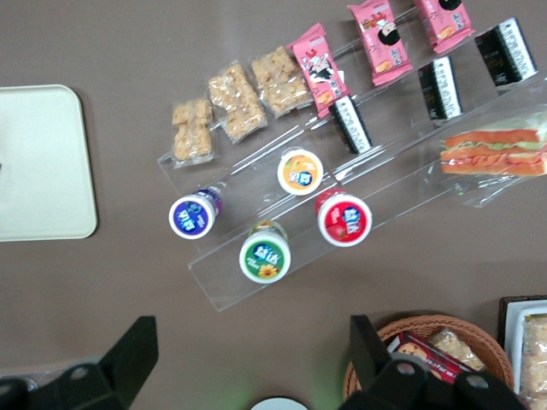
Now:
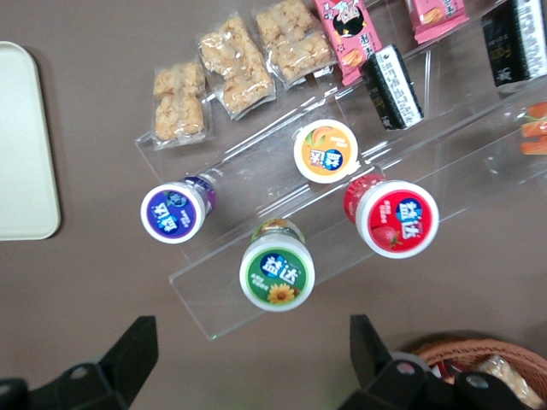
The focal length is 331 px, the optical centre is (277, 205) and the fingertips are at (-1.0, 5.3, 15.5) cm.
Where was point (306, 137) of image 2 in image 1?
[286, 162]
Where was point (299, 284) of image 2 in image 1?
[279, 264]
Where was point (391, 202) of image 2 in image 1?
[339, 209]
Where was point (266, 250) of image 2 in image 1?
[257, 242]
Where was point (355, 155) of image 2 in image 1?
[321, 175]
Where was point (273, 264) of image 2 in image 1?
[262, 250]
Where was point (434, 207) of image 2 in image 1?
[368, 212]
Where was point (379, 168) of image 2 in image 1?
[341, 183]
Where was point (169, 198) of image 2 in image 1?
[189, 206]
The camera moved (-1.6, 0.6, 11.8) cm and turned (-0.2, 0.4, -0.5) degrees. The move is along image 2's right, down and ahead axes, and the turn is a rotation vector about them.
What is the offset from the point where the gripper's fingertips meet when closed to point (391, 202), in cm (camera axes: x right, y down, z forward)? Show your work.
In image 1: (339, 209)
Lens distortion: small
Corrected for the turn = (339, 209) rotated by (0.2, -0.4, 0.5) degrees = (337, 208)
Shift in x = 337 - 391 = -54 px
Pixels from centre = 337 - 277 = 60 px
Depth = (focal length · move right - pixels from centre · move ahead) / shift = (331 · (-1.6) - 60 · 11.8) / (-54) = (-529.6 - 708) / (-54) = -1237.6 / (-54) = 22.9 cm
Right of the camera = (x - centre x) · depth / focal length = (391 - 277) · 22.9 / 331 = 7.9 cm
Down from the camera = (y - centre y) · depth / focal length = (202 - 205) · 22.9 / 331 = -0.2 cm
From the fingertips = (right, down, depth) - fingertips = (7.9, -0.2, 22.9) - (-1.0, 5.3, 15.5) = (8.9, -5.5, 7.4) cm
Would the fingertips close on that exact spot? no
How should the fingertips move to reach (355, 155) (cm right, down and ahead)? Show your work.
In image 1: (321, 175)
Lens distortion: small
Corrected for the turn = (321, 175) rotated by (0.2, -0.4, 0.5) degrees = (319, 174)
Shift in x = 319 - 355 = -36 px
Pixels from centre = 319 - 277 = 42 px
Depth = (focal length · move right - pixels from centre · move ahead) / shift = (331 · (-1.6) - 42 · 11.8) / (-36) = (-529.6 - 495.6) / (-36) = -1025.2 / (-36) = 28.5 cm
Right of the camera = (x - centre x) · depth / focal length = (355 - 277) · 28.5 / 331 = 6.7 cm
Down from the camera = (y - centre y) · depth / focal length = (155 - 205) · 28.5 / 331 = -4.3 cm
From the fingertips = (right, down, depth) - fingertips = (6.7, -4.3, 28.5) - (-1.0, 5.3, 15.5) = (7.7, -9.6, 13.0) cm
Would the fingertips close on that exact spot? no
